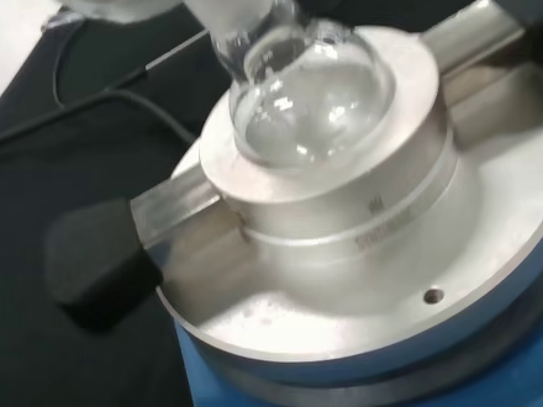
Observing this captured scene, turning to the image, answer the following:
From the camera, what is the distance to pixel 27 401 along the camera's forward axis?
1.189 ft

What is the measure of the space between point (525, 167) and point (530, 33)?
0.039 metres

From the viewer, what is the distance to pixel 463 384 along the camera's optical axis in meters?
0.215

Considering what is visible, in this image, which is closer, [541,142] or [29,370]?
[541,142]

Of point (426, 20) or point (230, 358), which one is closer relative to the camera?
point (230, 358)

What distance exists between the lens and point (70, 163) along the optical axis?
0.500 meters

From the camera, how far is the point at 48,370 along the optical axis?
0.371 metres

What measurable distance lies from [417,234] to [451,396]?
0.157 ft

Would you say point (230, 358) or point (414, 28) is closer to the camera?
point (230, 358)

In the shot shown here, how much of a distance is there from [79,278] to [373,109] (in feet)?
0.328

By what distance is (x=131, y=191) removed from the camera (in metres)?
0.449

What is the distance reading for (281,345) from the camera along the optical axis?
21.3 centimetres

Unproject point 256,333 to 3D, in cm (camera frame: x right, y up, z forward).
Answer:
(-0.5, -3.8, 22.0)

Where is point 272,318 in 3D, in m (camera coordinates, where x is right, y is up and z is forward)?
(0.000, -0.034, 0.221)

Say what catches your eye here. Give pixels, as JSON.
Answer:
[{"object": "small clear round flask", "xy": [307, 95]}]

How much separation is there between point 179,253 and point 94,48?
41.0 cm

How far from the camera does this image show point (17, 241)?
0.462m

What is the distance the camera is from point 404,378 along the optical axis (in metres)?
0.212
